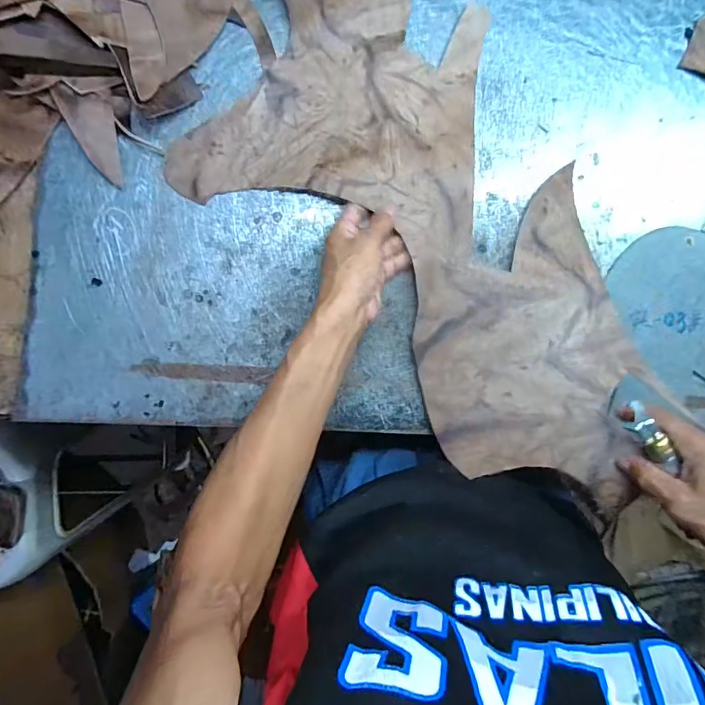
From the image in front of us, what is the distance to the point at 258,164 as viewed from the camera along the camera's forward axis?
446 millimetres

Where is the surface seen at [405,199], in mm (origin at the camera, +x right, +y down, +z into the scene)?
(53, -153, 439)

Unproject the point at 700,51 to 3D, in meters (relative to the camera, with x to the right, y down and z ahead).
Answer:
(0.381, -0.329, 0.449)

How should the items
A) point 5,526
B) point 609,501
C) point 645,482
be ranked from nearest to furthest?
point 645,482
point 609,501
point 5,526

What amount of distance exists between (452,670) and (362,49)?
50.7 centimetres

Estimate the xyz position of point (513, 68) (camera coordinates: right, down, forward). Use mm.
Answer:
(169, -298, 445)

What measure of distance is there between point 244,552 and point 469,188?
38.1 cm

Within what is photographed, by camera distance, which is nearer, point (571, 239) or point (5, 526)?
point (571, 239)

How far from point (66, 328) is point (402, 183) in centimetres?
35.3

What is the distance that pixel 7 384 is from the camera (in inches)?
18.18

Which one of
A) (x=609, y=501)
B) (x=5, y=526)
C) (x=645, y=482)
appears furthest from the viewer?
(x=5, y=526)

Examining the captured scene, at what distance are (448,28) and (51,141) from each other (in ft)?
1.315

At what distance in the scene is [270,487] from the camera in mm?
355

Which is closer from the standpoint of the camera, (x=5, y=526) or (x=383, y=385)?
(x=383, y=385)

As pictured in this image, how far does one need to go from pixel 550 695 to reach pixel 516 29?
553mm

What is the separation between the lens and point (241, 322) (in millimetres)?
464

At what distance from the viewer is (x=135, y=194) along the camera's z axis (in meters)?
0.445

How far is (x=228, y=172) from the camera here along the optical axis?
446mm

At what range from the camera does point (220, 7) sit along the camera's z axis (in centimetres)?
42.2

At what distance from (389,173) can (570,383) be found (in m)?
0.274

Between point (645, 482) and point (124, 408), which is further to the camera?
point (124, 408)

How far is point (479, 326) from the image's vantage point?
1.492 ft

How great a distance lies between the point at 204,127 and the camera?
433 millimetres
